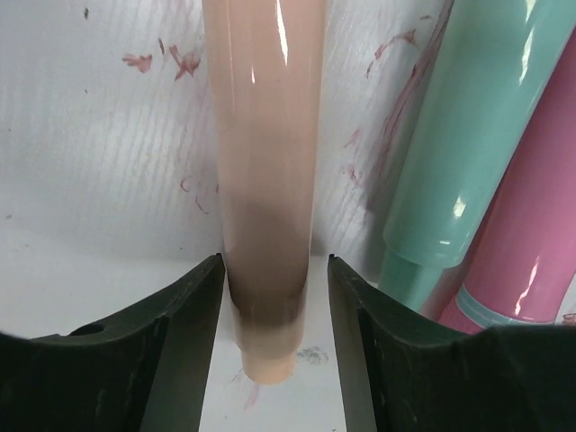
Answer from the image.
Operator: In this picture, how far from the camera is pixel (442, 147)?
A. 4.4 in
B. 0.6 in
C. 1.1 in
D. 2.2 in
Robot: A
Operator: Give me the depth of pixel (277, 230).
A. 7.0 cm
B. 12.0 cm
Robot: B
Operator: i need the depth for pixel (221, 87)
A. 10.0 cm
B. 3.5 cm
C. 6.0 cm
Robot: A
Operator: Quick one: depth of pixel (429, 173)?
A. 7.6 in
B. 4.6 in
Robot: B
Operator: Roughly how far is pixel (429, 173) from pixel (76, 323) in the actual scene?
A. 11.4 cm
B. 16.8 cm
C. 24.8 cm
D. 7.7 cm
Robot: B
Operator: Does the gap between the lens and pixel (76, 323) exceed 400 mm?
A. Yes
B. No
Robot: B
